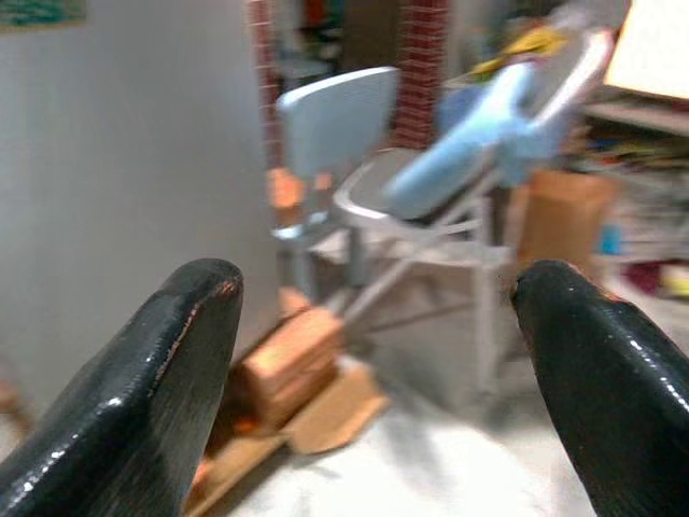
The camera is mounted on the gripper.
i need the depth for the spot at pixel column 159, row 391
In cm, please.
Roughly 6.1 centimetres.
Distance of the spot at pixel column 317, row 414 from the lens, in cm?
Roughly 89.9 centimetres.
Estimate the extra distance from the camera to the spot at pixel column 395, row 416 compared with the spot at pixel column 447, row 190. In cm, please.
Roughly 22.8 centimetres.
The spot at pixel column 425, row 177 is how far from the camera, in cm?
Roughly 74.6 centimetres.
